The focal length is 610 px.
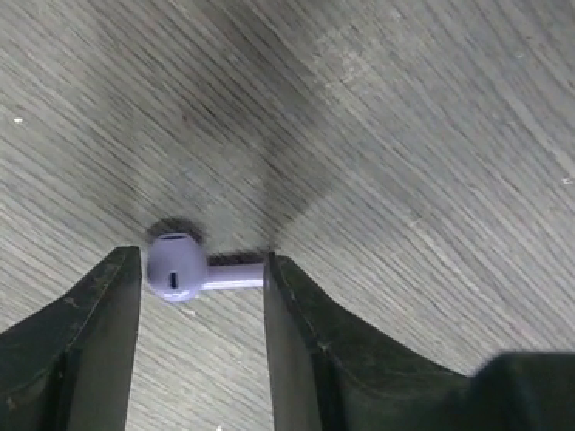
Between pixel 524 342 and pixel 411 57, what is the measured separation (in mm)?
104

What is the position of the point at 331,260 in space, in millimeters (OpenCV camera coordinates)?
(11, 12, 162)

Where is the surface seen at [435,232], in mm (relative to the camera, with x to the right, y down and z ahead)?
(37, 4, 159)

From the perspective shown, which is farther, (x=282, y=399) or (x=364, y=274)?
(x=364, y=274)

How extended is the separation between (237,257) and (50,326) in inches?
2.82

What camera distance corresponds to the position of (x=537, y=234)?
0.533ft

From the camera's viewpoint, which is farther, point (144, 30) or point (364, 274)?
point (364, 274)

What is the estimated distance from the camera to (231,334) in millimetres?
177

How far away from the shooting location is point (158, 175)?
0.139m

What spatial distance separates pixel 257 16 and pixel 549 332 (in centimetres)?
13.1

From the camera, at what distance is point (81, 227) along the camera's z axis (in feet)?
0.482

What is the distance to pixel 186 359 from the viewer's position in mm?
183

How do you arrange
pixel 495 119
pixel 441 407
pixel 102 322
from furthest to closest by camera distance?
pixel 495 119 > pixel 102 322 > pixel 441 407

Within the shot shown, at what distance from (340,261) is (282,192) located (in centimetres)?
2.8

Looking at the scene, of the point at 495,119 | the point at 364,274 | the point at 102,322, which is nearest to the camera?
the point at 102,322

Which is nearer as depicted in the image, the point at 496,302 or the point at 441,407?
the point at 441,407

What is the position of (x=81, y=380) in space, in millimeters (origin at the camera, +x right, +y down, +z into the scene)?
(-28, 22, 80)

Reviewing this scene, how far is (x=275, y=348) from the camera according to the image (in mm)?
122

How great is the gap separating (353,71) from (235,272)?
60mm

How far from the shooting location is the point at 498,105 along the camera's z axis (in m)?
0.137

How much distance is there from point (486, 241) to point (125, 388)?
97 millimetres

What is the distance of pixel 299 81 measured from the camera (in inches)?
5.04

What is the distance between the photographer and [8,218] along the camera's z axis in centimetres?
14.3
